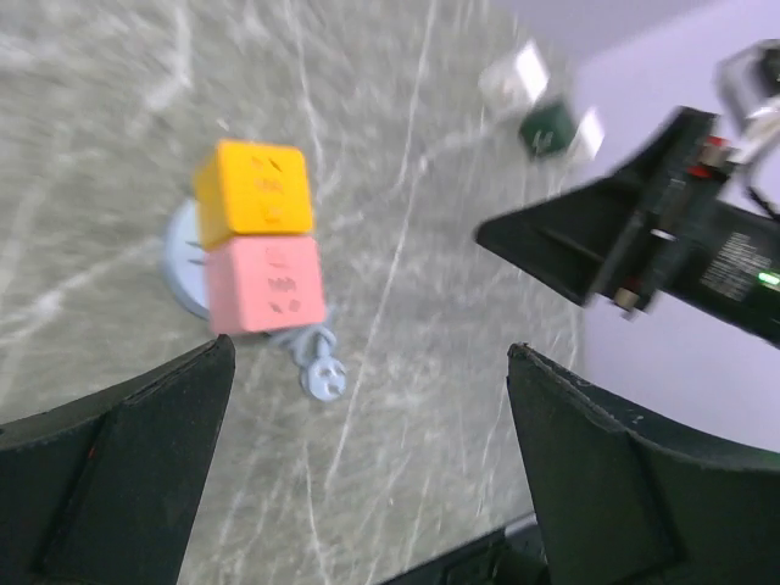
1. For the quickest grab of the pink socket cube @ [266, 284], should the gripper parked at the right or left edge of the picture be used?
left
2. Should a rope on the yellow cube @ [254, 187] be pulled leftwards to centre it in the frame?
no
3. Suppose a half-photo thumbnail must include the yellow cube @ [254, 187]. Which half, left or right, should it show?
left
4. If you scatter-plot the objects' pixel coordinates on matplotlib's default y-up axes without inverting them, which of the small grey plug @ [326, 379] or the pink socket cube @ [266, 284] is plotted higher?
the small grey plug
